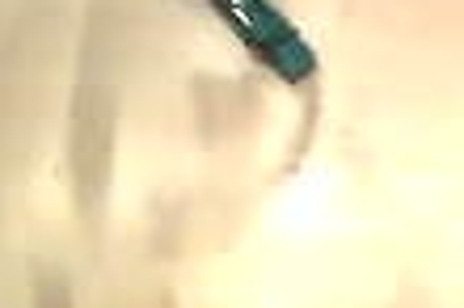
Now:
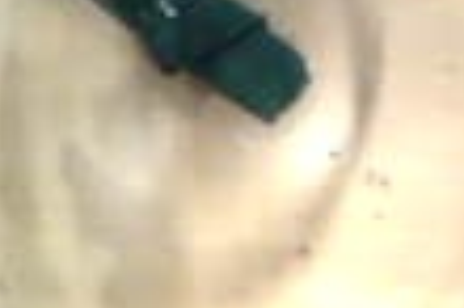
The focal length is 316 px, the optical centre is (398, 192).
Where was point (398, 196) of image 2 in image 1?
[357, 143]
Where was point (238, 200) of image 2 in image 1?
[264, 129]
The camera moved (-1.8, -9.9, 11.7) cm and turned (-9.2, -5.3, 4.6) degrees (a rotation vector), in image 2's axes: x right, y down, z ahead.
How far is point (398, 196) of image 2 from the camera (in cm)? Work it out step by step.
Same point in image 1: (357, 143)
Lens distortion: small
Corrected for the turn = (357, 143) rotated by (9.2, 5.3, -4.6) degrees = (380, 92)
Parallax in y = 92 − 196 = -104 px
Pixels from centre = 92 − 192 = -100 px
Depth = (focal length × move down − pixels from centre × move ahead) / parallax = (316 × (-9.9) − (-100) × 11.7) / (-104) = (-3128.4 − (-1170)) / (-104) = -1958.4 / (-104) = 18.8 cm
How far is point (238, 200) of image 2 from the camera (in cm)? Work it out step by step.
Same point in image 1: (264, 129)
Lens distortion: too large to triangulate
Estimated depth ≈ 16.1 cm
